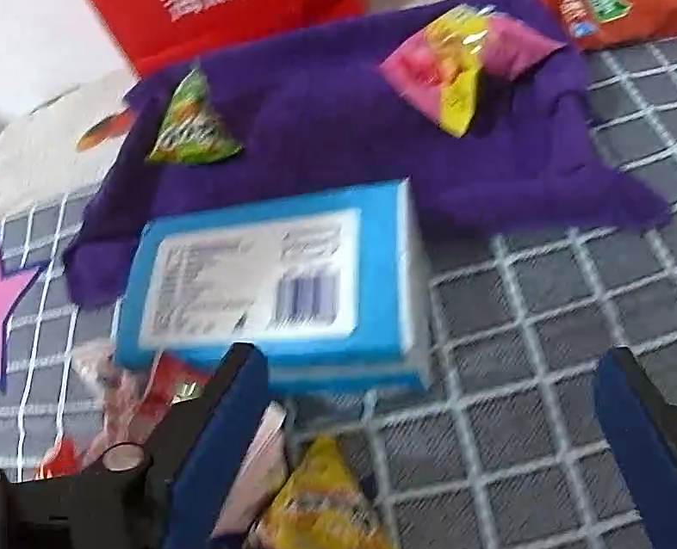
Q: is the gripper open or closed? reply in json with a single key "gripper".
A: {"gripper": "open"}
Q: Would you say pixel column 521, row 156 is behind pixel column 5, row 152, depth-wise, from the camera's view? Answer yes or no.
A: No.
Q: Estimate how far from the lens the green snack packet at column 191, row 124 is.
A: 368mm, roughly.
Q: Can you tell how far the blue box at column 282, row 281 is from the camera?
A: Roughly 244mm from the viewpoint.
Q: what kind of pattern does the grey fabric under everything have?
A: a grid of pale lines
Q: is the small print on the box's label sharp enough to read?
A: no, it's too blurry
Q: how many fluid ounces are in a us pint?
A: 16 fluid ounces
